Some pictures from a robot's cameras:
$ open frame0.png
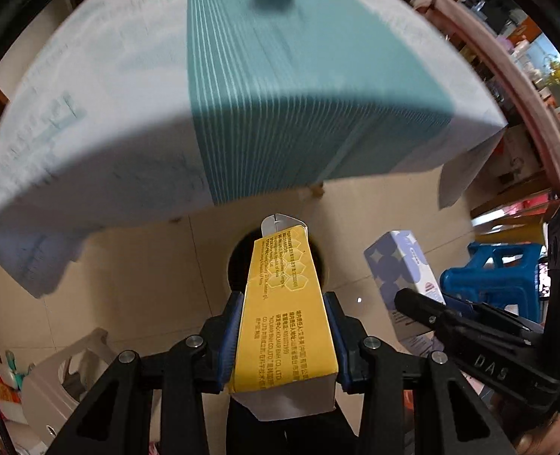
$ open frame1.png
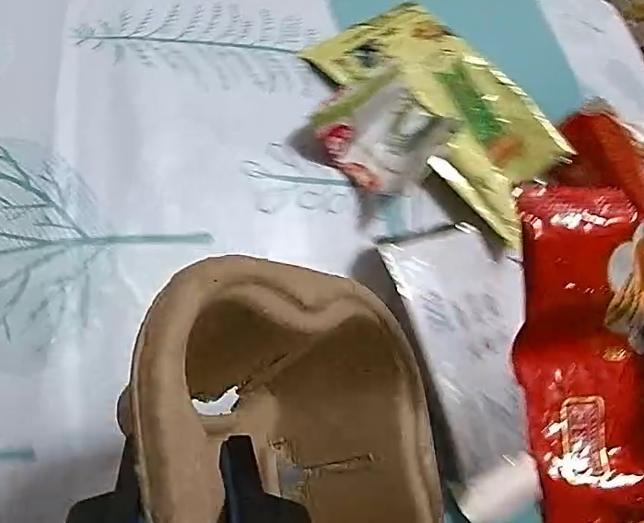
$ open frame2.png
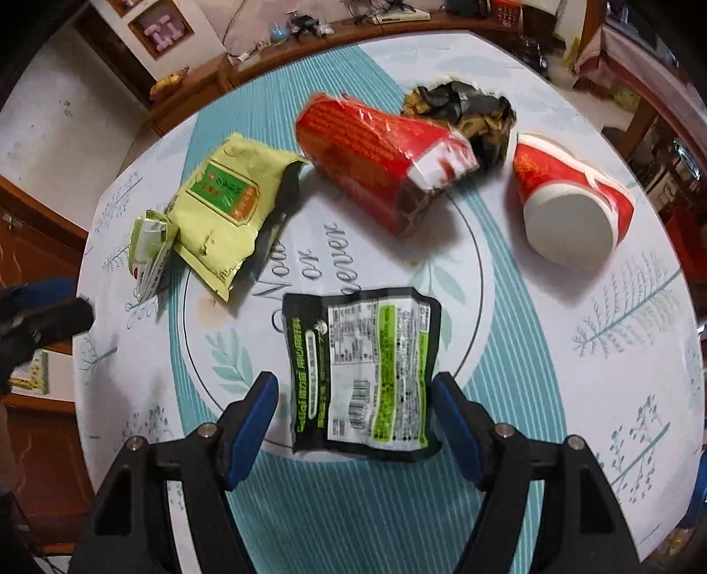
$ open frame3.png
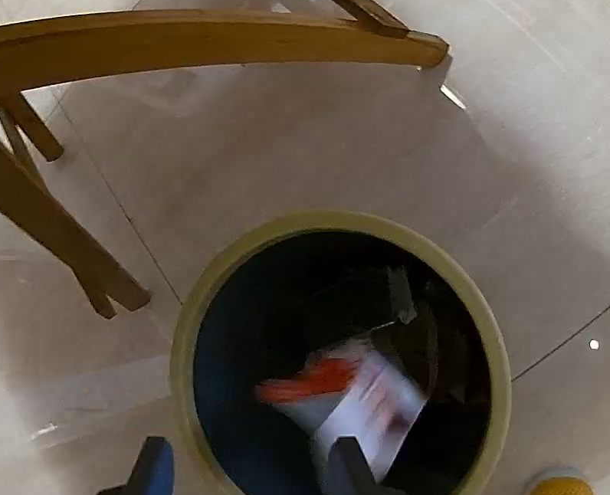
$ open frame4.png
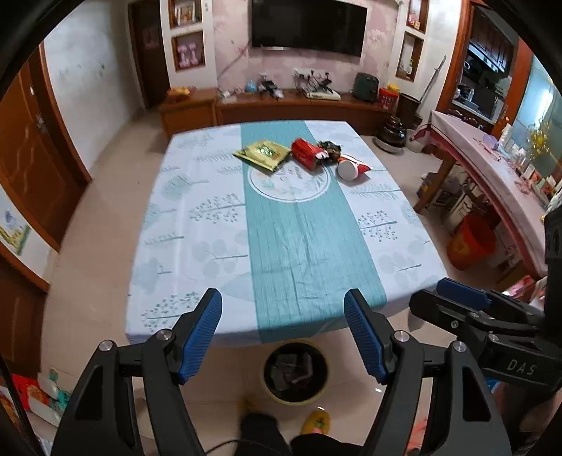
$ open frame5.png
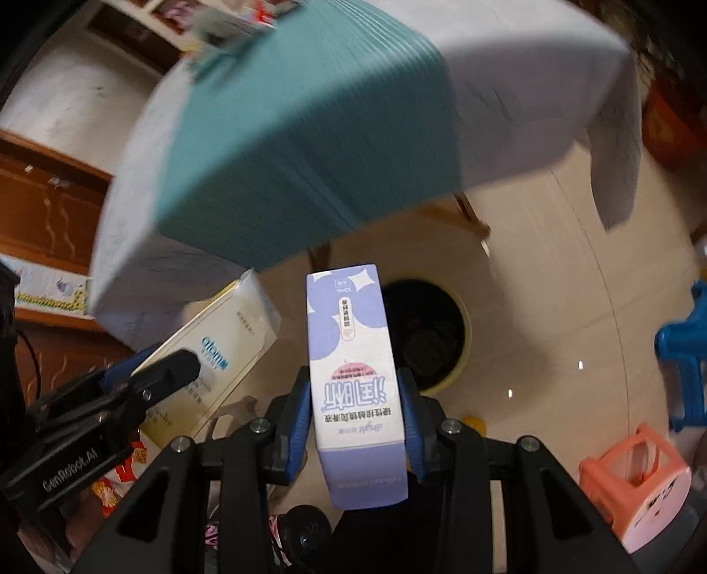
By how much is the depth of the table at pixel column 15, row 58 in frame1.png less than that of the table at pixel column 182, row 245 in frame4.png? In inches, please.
6.8 inches
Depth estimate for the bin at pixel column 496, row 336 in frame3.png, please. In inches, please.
about 9.9 inches
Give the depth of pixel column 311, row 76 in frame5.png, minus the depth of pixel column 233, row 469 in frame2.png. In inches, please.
2.1 inches
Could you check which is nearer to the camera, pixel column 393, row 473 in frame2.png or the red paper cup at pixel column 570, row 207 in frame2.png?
the red paper cup at pixel column 570, row 207 in frame2.png
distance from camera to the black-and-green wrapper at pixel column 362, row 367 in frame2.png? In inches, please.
about 4.9 inches
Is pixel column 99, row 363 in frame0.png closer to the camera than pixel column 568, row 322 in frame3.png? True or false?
false
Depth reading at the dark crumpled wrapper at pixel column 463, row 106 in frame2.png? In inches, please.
about 4.1 inches
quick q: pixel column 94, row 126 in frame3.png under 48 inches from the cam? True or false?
true
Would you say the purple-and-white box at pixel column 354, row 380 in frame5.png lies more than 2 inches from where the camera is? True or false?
true
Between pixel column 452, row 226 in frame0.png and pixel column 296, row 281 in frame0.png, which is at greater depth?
pixel column 452, row 226 in frame0.png
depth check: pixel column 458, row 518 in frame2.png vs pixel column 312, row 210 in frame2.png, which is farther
pixel column 312, row 210 in frame2.png
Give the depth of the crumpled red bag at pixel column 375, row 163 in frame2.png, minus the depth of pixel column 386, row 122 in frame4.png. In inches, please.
-64.0 inches
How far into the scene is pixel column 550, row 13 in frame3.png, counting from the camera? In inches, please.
about 18.2 inches
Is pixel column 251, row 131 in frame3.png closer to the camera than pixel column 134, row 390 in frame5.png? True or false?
false
